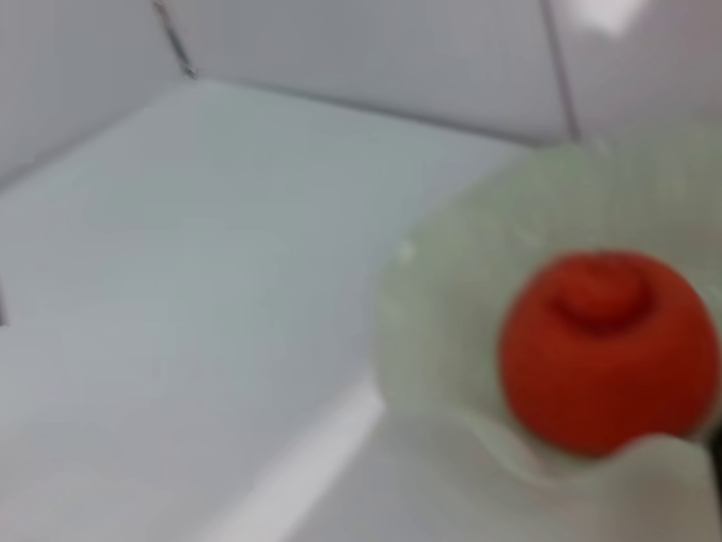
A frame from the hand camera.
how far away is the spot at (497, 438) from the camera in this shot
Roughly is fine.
The spot at (497, 438) sits about 39 cm away.
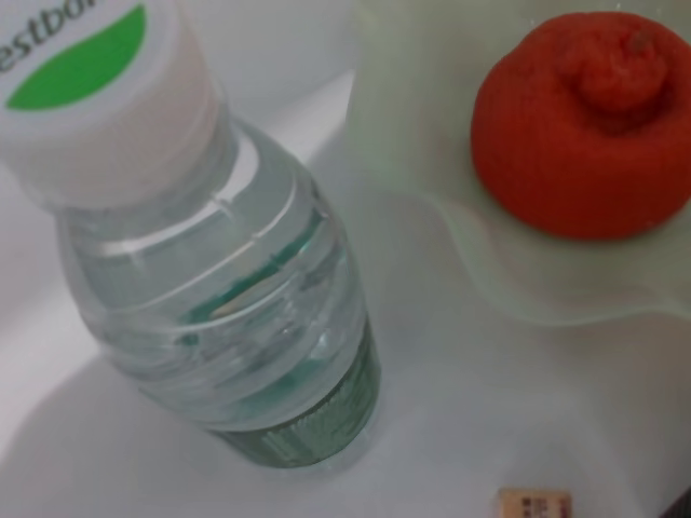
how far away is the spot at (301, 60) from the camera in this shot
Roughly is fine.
The spot at (301, 60) sits about 31 cm away.
